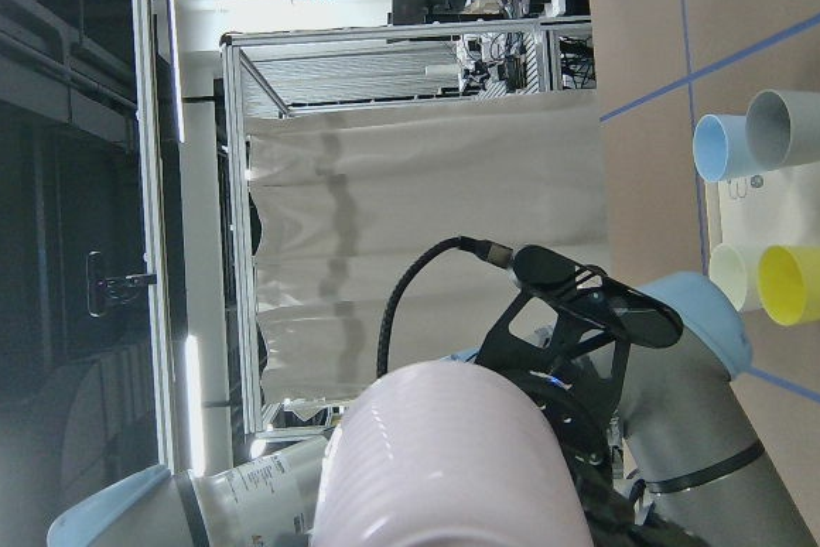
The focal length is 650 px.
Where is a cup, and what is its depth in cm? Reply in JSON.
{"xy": [800, 277], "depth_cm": 62.1}
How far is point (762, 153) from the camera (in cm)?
64.1
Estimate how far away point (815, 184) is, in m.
0.68
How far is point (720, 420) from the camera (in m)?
0.40
